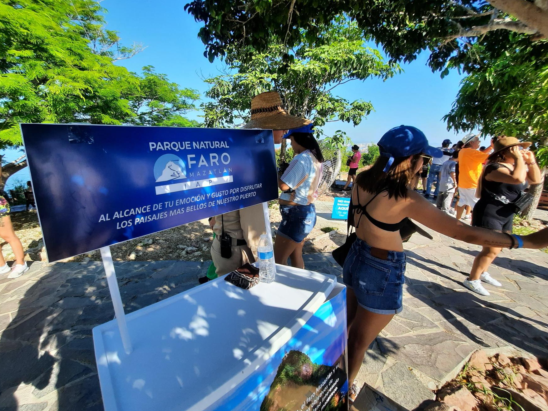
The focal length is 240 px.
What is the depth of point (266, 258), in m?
1.77
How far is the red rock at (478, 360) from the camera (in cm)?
228.1
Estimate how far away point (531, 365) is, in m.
2.21
